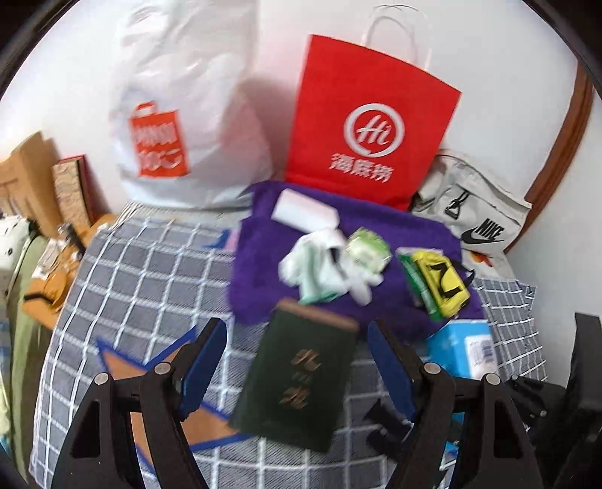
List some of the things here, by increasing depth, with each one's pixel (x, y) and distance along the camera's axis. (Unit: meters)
blue white box: [464, 348]; 0.200 m
purple cloth: [256, 287]; 0.219 m
red paper bag: [370, 125]; 0.268 m
green packet: [368, 249]; 0.274 m
green packet: [422, 296]; 0.278 m
yellow pouch: [449, 291]; 0.282 m
white Nike bag: [473, 204]; 0.337 m

